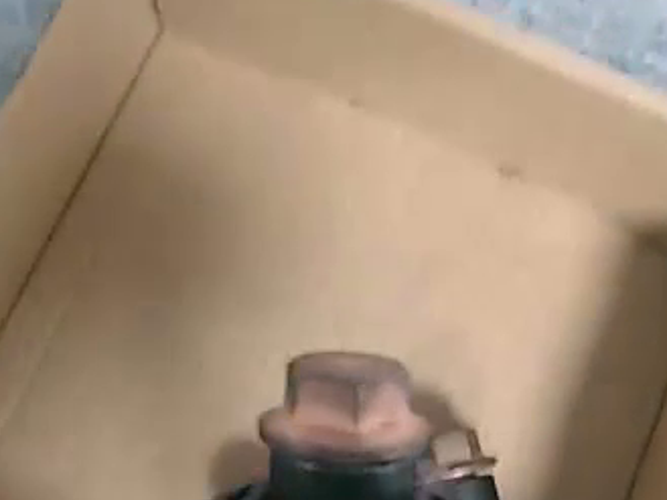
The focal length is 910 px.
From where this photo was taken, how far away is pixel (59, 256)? 8.9 in.
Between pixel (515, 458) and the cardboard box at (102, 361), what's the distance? 4.0 in.
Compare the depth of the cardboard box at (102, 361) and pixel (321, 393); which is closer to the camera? Pixel (321, 393).
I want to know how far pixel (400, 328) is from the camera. 8.7 in.
